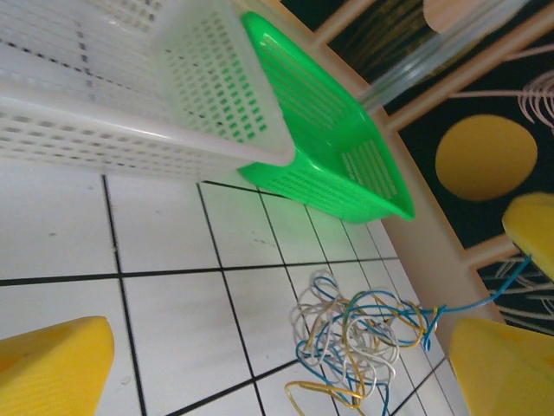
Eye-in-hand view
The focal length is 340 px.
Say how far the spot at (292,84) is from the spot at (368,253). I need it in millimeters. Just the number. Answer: 318
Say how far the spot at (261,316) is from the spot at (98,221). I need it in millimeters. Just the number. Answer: 172
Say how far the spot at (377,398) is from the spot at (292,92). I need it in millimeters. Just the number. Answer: 472
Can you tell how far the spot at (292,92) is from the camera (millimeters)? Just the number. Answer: 584
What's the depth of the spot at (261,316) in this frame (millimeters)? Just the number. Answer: 333
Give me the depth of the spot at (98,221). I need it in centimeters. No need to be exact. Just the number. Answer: 25
